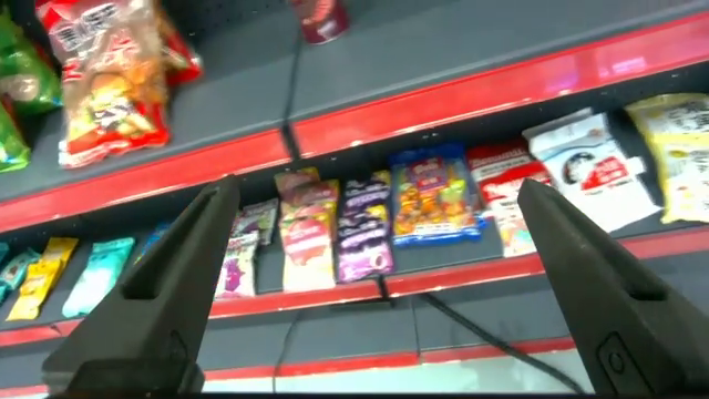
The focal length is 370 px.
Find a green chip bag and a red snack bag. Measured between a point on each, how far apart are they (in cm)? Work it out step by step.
Green chip bag: pixel (30, 84), depth ≈ 61.5 cm
Red snack bag: pixel (104, 39), depth ≈ 46.4 cm
Offset across the image ≈ 22.6 cm
Depth offset = 61.5 - 46.4 = 15.1 cm
Straight-line distance = sqrt(offset across the image^2 + depth offset^2) = sqrt(22.6^2 + 15.1^2) = 27.2 cm
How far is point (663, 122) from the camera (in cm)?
70.0
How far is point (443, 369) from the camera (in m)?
1.02
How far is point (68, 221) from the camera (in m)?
1.05
